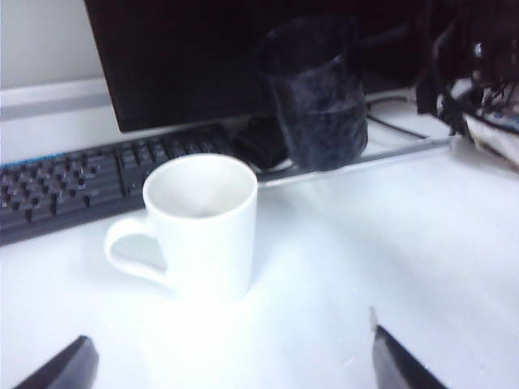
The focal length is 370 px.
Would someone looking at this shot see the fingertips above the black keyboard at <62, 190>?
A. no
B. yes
A
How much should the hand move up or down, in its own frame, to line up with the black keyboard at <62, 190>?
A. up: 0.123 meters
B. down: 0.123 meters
B
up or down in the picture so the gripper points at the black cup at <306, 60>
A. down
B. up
B
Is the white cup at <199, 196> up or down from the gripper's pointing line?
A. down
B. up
A
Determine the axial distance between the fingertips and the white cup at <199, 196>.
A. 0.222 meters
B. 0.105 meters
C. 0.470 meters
A
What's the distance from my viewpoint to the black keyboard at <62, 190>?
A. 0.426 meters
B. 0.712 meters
A
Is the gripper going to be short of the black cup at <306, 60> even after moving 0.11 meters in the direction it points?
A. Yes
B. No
A
